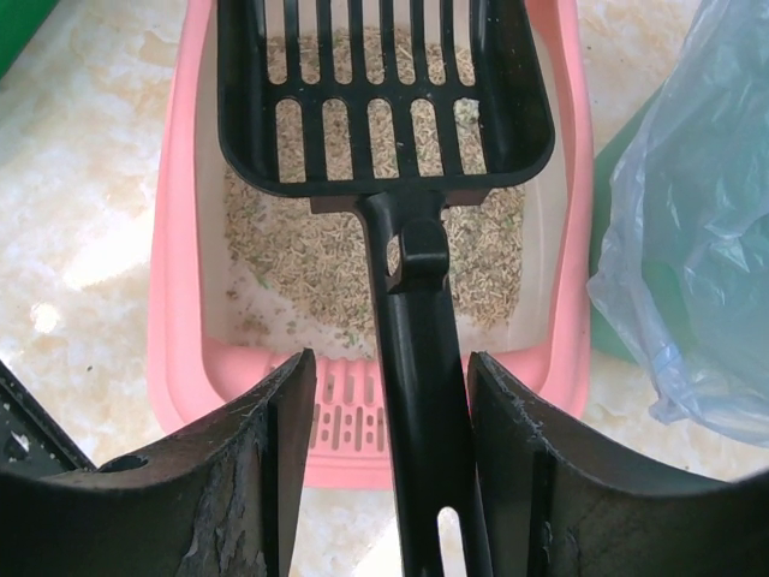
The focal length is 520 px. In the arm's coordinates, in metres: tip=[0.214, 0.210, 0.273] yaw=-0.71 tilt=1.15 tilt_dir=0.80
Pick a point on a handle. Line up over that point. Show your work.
Handle: pixel (413, 309)
Spot straight below the gripper: (391, 363)
Gap right in the image ≈ 0.002 m
Gap up in the image ≈ 0.011 m
Image right, in the arm's axes = (cos(yaw), sin(yaw)) = (cos(-0.71), sin(-0.71)) = (0.758, -0.652)
Image up, in the arm's axes = (-sin(yaw), cos(yaw)) = (0.652, 0.758)
Move = gap right · image right + gap up · image up = 0.002 · (0.758, -0.652) + 0.011 · (0.652, 0.758) = (0.009, 0.007) m
New position = tip + move = (0.214, 0.210) + (0.009, 0.007) = (0.223, 0.217) m
Length of the move = √(0.009² + 0.007²) = 0.011 m
Lined up before moving (within 0.02 m)? 0.011 < 0.02, so yes
